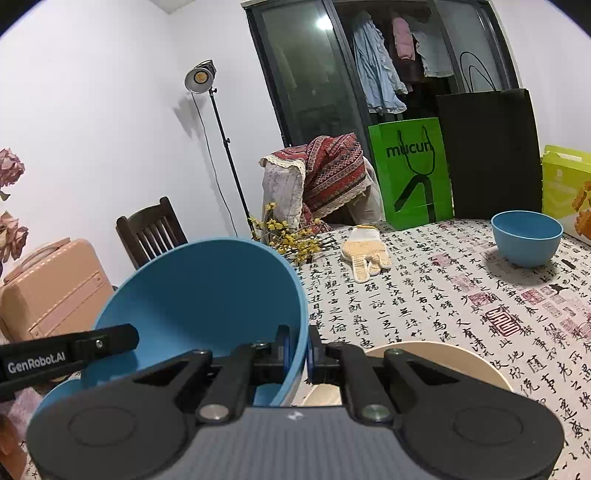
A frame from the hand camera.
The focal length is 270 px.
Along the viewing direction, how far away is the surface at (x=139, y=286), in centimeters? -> 17.5
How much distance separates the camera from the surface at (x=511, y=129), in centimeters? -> 43.8
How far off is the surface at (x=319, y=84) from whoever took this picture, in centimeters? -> 180.6
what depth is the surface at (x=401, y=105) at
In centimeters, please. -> 222.1
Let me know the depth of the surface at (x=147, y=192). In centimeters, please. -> 115.1
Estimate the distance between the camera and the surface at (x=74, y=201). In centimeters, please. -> 68.9
